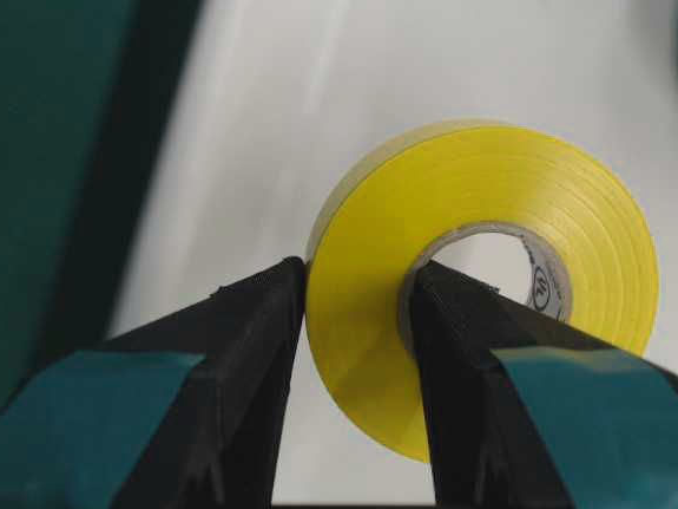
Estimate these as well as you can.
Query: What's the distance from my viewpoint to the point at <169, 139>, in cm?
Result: 21.7
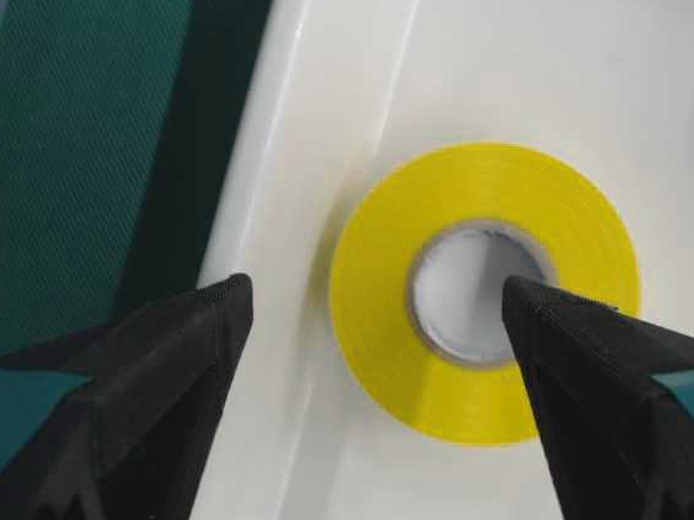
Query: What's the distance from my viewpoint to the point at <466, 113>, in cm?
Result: 20.3
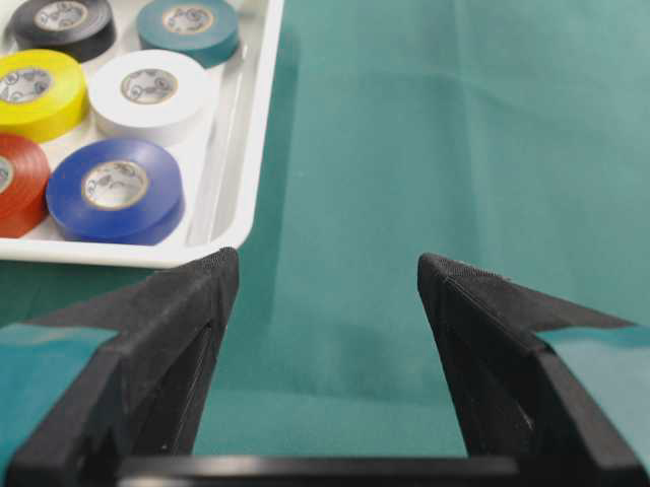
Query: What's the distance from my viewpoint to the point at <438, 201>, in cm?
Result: 39.9
